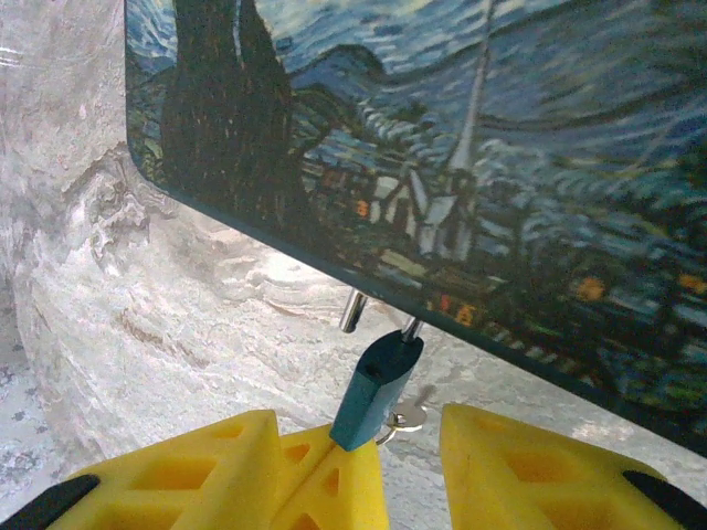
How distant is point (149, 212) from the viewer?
0.271 m

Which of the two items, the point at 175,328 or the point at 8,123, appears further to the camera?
the point at 8,123

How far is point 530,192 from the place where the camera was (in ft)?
0.185

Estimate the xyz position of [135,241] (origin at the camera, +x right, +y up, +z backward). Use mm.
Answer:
(-149, 16, -290)

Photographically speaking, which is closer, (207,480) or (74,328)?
(207,480)

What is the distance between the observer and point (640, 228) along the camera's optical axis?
50 millimetres

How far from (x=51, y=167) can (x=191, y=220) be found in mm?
215

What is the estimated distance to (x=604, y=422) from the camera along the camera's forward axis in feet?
0.406

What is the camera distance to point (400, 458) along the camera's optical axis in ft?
0.578

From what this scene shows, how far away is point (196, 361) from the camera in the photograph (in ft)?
0.882

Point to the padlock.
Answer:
[377, 390]

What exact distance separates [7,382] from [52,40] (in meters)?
0.446

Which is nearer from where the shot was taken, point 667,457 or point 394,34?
point 394,34

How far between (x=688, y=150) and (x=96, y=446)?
51.4 centimetres

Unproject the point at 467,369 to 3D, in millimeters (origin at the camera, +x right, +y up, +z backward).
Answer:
(39, -36, -149)

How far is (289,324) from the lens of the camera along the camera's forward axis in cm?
20.5

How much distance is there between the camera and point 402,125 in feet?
0.212

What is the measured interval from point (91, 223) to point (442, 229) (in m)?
0.347
